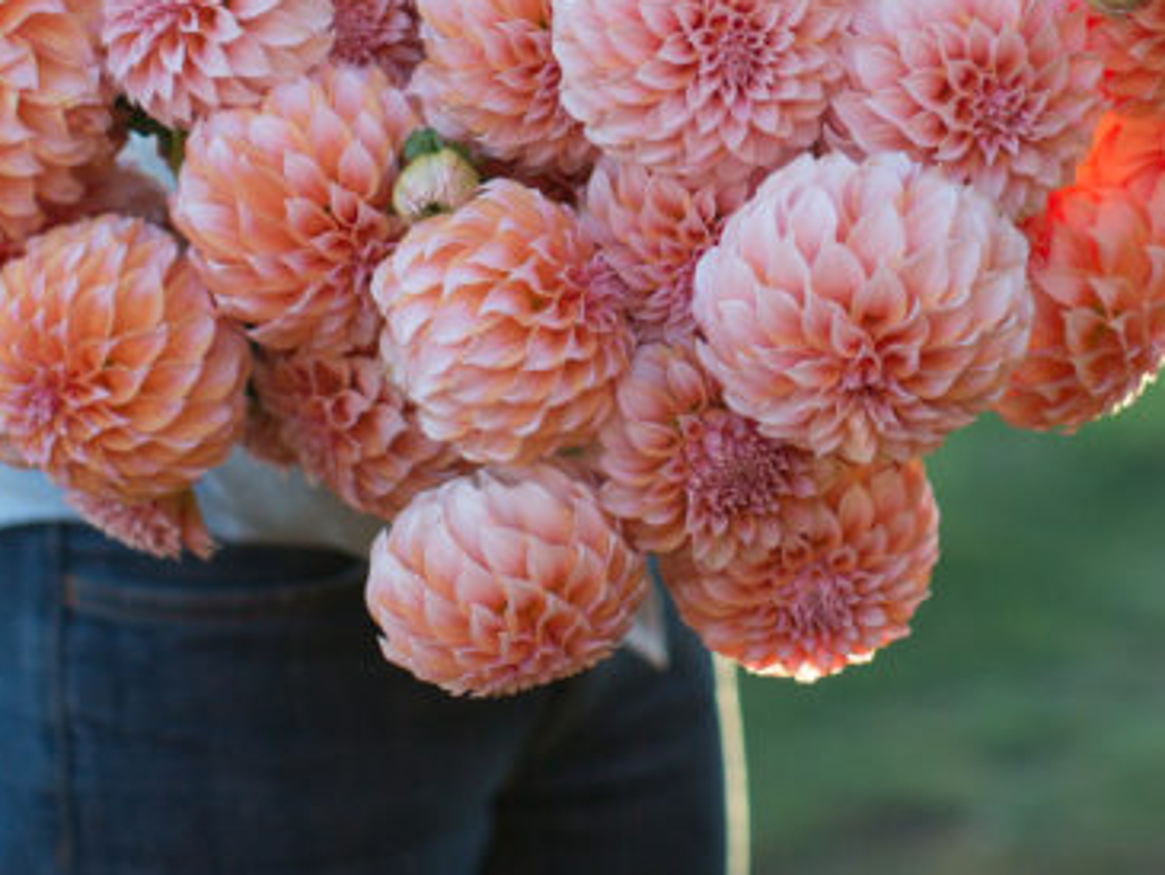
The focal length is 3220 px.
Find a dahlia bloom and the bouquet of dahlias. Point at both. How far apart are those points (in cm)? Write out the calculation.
Dahlia bloom: at (863, 308), depth: about 98.1 cm
Bouquet of dahlias: at (620, 62), depth: about 100.5 cm
Difference in the image plane: about 10.5 cm
Depth difference = 100.5 - 98.1 = 2.4 cm
Straight-line distance = sqrt(difference in the image plane^2 + depth difference^2) = sqrt(10.5^2 + 2.4^2) = 10.8 cm
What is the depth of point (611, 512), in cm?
104.6
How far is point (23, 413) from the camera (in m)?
1.067
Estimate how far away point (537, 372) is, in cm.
100.9
